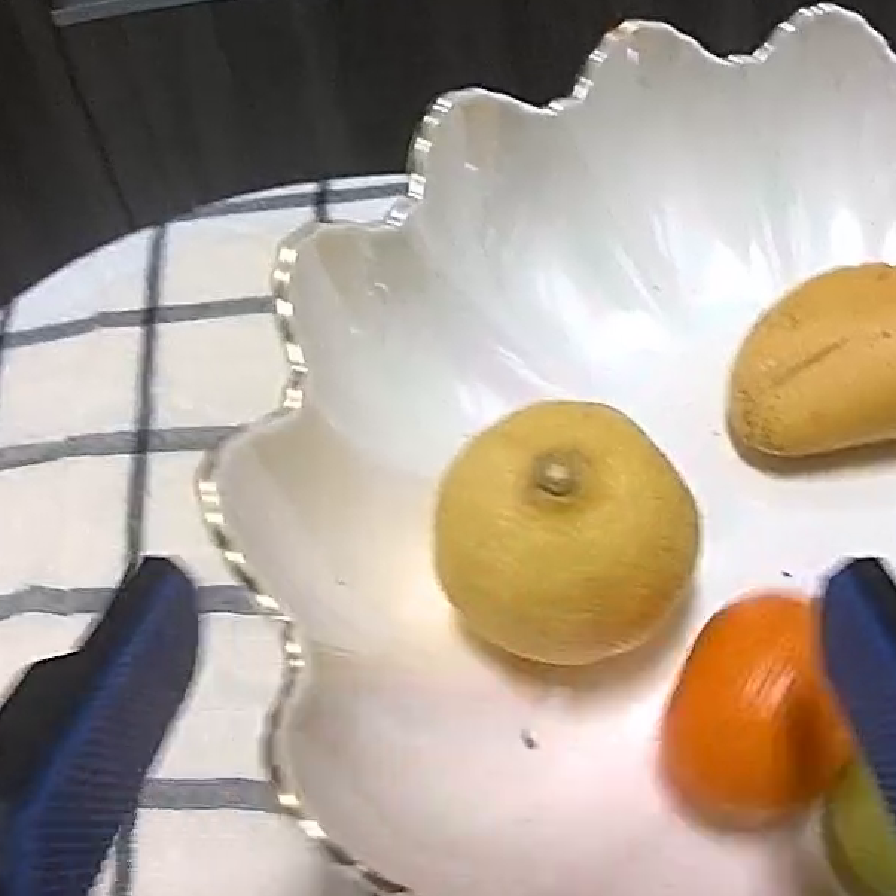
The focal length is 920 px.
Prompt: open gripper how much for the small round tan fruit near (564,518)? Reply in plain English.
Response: Maybe 5.0 cm.

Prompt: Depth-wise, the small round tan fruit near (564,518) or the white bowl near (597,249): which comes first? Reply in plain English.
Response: The small round tan fruit is nearer the lens.

